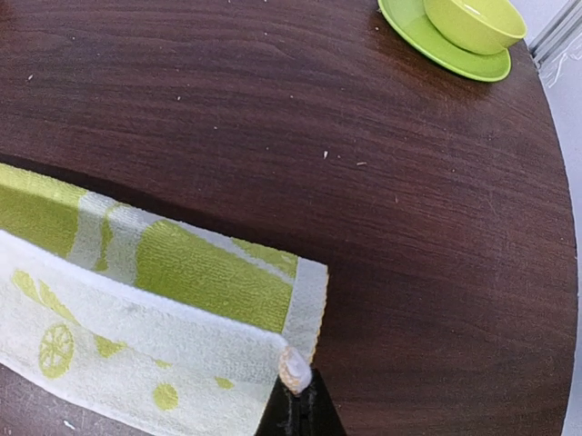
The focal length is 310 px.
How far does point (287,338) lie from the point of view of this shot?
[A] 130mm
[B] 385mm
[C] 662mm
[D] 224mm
A
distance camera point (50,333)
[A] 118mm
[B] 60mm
A
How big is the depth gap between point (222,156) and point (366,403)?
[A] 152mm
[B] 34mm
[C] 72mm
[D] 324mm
B
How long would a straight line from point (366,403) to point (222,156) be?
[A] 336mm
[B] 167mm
B
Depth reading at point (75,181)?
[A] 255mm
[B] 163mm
B
